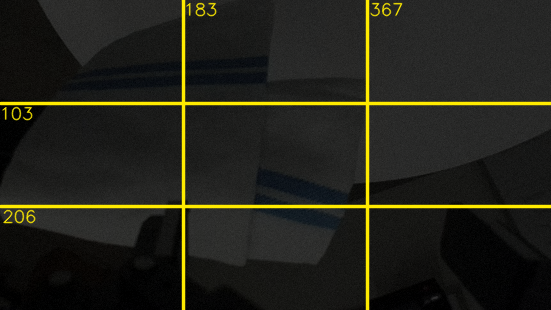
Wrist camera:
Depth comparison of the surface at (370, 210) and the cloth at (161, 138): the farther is the surface at (370, 210).
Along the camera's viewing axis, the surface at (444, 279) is 1.338m out.
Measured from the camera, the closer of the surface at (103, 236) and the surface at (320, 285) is the surface at (103, 236).
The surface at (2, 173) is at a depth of 0.259m.
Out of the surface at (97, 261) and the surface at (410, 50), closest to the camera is the surface at (410, 50).
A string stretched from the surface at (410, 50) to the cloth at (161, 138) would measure 0.497m.
